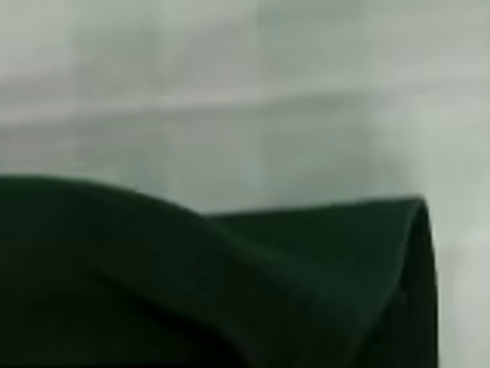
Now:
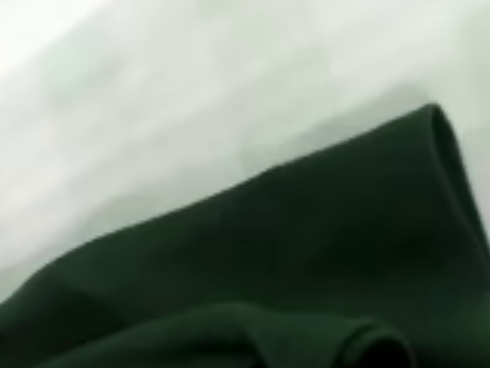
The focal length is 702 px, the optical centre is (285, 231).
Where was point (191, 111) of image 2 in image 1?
[219, 114]
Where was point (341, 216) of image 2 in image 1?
[345, 259]
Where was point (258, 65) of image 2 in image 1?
[296, 97]
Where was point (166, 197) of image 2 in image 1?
[177, 183]
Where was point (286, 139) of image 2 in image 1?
[306, 171]
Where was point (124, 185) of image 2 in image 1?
[135, 157]
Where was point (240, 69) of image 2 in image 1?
[278, 94]
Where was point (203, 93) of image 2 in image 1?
[236, 102]
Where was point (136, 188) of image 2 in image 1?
[147, 164]
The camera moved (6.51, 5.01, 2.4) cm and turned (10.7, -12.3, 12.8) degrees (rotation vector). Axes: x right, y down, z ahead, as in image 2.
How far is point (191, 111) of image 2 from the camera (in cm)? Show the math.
Match in image 1: (219, 114)
Lens distortion: small
With the camera's turn undone = (219, 114) rotated by (-10.7, 12.3, -12.8) degrees = (360, 246)
Parallax in x = 360 - 191 = 169 px
Pixels from centre = 360 - 285 = 75 px
Depth = (focal length * move right - pixels from centre * move ahead) / parallax = (702 * 6.51 - 75 * 2.4) / 169 = (4570.02 - 180) / 169 = 4390.02 / 169 = 26.0 cm
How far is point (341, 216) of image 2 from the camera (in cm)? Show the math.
Match in image 1: (345, 259)
Lens distortion: small
With the camera's turn undone = (345, 259) rotated by (-10.7, 12.3, -12.8) degrees = (525, 364)
Parallax in x = 525 - 341 = 184 px
Pixels from centre = 525 - 285 = 240 px
Depth = (focal length * move right - pixels from centre * move ahead) / parallax = (702 * 6.51 - 240 * 2.4) / 184 = (4570.02 - 576) / 184 = 3994.02 / 184 = 21.7 cm
